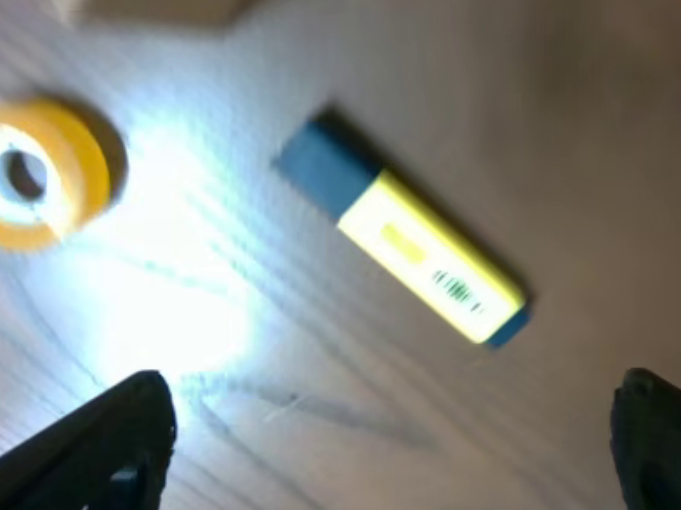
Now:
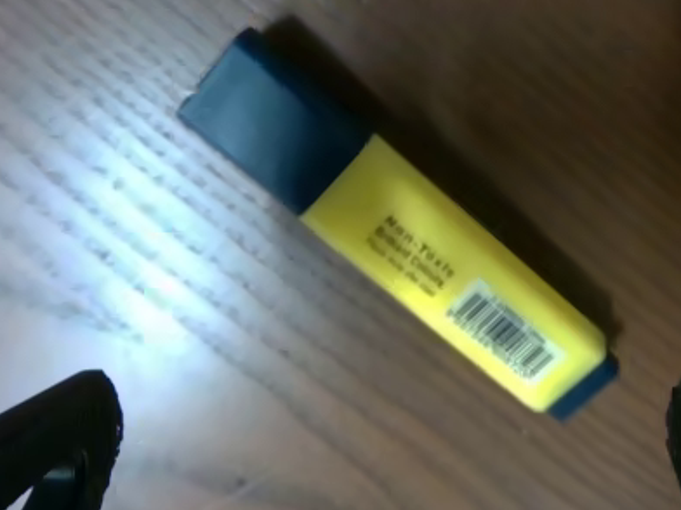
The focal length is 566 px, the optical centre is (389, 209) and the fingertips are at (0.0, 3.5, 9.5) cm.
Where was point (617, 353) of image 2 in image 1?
[533, 311]
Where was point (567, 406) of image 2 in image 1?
[496, 341]
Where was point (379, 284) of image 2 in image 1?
[381, 264]
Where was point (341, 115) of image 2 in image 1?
[363, 163]
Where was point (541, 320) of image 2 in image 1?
[480, 286]
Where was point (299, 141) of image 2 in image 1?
[339, 179]
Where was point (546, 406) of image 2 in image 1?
[482, 340]
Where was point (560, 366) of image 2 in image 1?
[491, 315]
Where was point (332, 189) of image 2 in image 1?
[355, 207]
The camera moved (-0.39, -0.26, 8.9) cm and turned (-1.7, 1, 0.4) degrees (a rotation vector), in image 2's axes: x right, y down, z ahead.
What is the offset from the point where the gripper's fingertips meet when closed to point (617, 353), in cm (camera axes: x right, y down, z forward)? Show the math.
Match in image 1: (533, 311)
Lens distortion: small
With the camera's turn undone = (533, 311) rotated by (1.7, -1, -0.4) degrees = (522, 292)
Shift in x = 522 - 617 = -95 px
Pixels from centre = 522 - 389 = 133 px
Depth = (focal length * move right - pixels from centre * move ahead) / shift = (566 * (-0.39) - 133 * 8.9) / (-95) = (-220.74 - 1183.7) / (-95) = -1404.44 / (-95) = 14.8 cm
Right of the camera = (x - centre x) * depth / focal length = (617 - 389) * 14.8 / 566 = 6.0 cm
Down from the camera = (y - centre y) * depth / focal length = (353 - 209) * 14.8 / 566 = 3.8 cm
From the fingertips = (right, down, depth) - fingertips = (6.0, 3.8, 14.8) - (0.0, 3.5, 9.5) = (6.0, 0.3, 5.3) cm
Between the fingers? no
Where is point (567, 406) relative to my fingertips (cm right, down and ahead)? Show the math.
Match in image 1: (496, 341)
Lens distortion: small
With the camera's turn undone = (496, 341) rotated by (1.7, -1, -0.4) degrees = (486, 322)
Shift in y = 322 - 406 = -84 px
Pixels from centre = 322 - 209 = 113 px
Depth = (focal length * move down - pixels from centre * move ahead) / shift = (566 * (-0.26) - 113 * 8.9) / (-84) = (-147.16 - 1005.7) / (-84) = -1152.86 / (-84) = 13.7 cm
Right of the camera = (x - centre x) * depth / focal length = (567 - 389) * 13.7 / 566 = 4.3 cm
Down from the camera = (y - centre y) * depth / focal length = (406 - 209) * 13.7 / 566 = 4.8 cm
From the fingertips = (right, down, depth) - fingertips = (4.3, 4.8, 13.7) - (0.0, 3.5, 9.5) = (4.3, 1.3, 4.2) cm
Between the fingers? no
